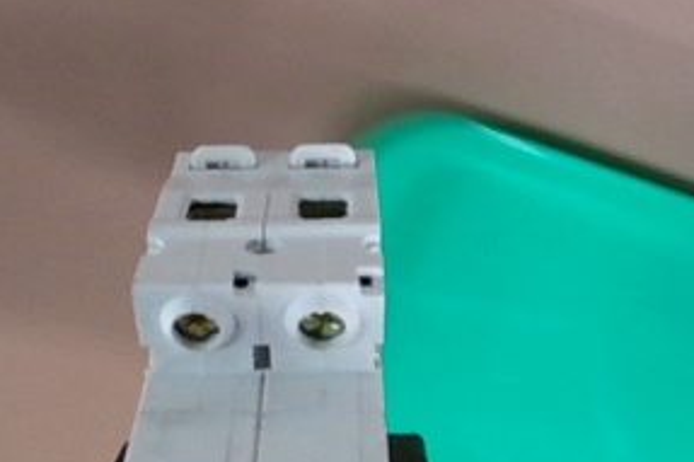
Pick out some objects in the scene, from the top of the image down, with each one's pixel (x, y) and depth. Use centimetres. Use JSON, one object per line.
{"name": "white plastic clip", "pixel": [325, 156], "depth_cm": 16.9}
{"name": "white plastic clip", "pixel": [206, 158], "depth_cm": 16.7}

